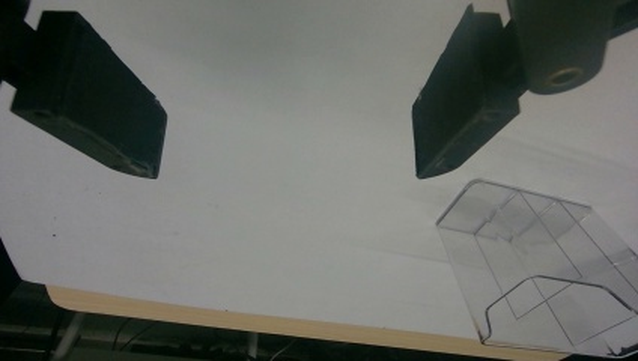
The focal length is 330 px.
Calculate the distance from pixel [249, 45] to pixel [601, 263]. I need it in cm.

~26.0 cm

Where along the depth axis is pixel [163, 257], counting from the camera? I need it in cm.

~29.6 cm

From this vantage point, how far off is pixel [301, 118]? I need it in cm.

~20.9 cm

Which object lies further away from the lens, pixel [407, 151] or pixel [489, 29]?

pixel [407, 151]

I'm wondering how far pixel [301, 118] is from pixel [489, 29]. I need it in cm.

~15.1 cm

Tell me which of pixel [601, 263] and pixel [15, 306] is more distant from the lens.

pixel [15, 306]

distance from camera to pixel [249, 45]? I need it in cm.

~17.8 cm

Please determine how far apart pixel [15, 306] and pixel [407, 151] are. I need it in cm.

~195.0 cm

